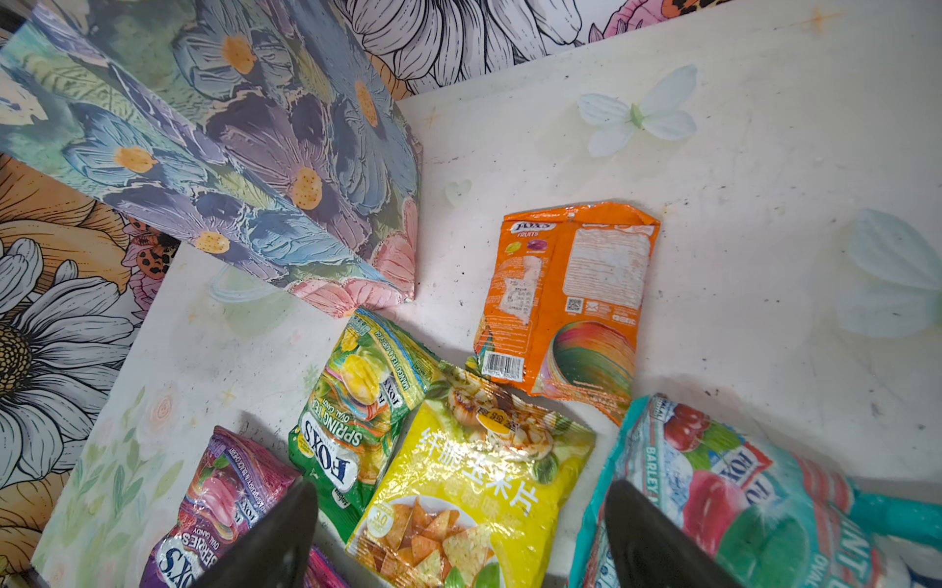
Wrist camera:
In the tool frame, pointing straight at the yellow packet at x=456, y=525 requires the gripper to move down.
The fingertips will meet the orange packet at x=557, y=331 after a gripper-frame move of 7 cm to the right, 4 cm down and 15 cm forward.
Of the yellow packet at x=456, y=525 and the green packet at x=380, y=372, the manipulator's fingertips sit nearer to the yellow packet.
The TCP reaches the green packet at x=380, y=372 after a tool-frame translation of 7 cm to the left, 9 cm down and 17 cm forward.
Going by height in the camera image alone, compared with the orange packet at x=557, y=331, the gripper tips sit lower.
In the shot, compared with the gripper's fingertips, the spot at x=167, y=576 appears lower.
